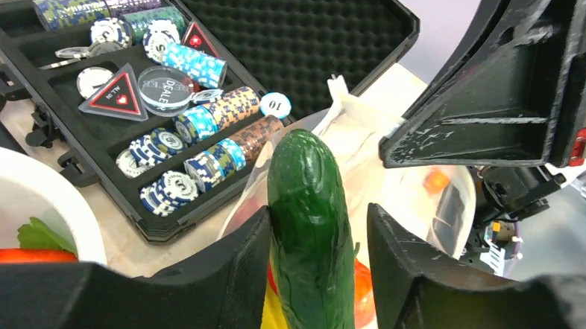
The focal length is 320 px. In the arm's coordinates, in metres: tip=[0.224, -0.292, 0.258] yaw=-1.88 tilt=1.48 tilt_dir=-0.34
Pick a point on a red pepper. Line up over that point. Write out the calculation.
Red pepper: pixel (16, 255)
Going straight down, the gripper lands at: (321, 211)
Offset right in the image ≈ -0.175 m
Offset up in the image ≈ 0.008 m (measured parallel to the ground, though from here the point appears below the landing spot)
Image right, in the arm's axes = (cos(yaw), sin(yaw)) = (cos(-1.88), sin(-1.88)) = (-0.304, -0.953)
Image up, in the arm's axes = (-sin(yaw), cos(yaw)) = (0.953, -0.304)
Move = offset right × image right + offset up × image up = -0.175 × (-0.304, -0.953) + 0.008 × (0.953, -0.304) = (0.061, 0.164) m
Target = tip + move = (0.224, -0.292) + (0.061, 0.164) = (0.285, -0.128) m
Distance to move = √(0.061² + 0.164²) = 0.175 m
Lined up before moving (within 0.02 m)? 0.175 ≥ 0.02, so no
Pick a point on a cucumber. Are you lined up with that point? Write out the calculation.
Cucumber: pixel (312, 244)
Going straight down, the gripper lands at: (321, 211)
Offset right in the image ≈ -0.005 m
Offset up in the image ≈ -0.020 m
Image right, in the arm's axes = (cos(yaw), sin(yaw)) = (cos(-1.88), sin(-1.88)) = (-0.304, -0.953)
Image up, in the arm's axes = (-sin(yaw), cos(yaw)) = (0.953, -0.304)
Move = offset right × image right + offset up × image up = -0.005 × (-0.304, -0.953) + (-0.020) × (0.953, -0.304) = (-0.018, 0.011) m
Target = tip + move = (0.224, -0.292) + (-0.018, 0.011) = (0.206, -0.281) m
Distance to move = √((-0.018)² + 0.011²) = 0.021 m
Lined up (within 0.02 m)? 0.021 ≥ 0.02, so no
